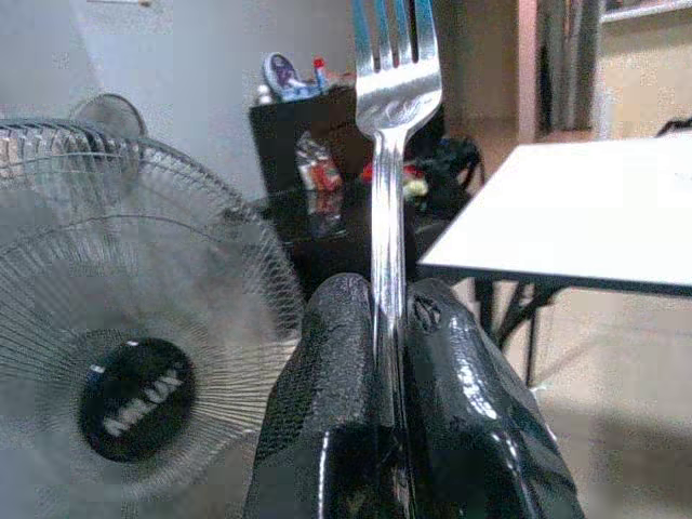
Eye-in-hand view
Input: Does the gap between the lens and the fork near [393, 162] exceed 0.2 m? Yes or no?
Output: No.
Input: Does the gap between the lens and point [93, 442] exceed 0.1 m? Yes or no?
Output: Yes.
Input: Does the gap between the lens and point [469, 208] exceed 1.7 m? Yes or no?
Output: No.
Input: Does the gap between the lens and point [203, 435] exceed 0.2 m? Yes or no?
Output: Yes.
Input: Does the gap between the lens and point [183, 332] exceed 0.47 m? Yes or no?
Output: No.
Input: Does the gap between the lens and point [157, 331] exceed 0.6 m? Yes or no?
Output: No.
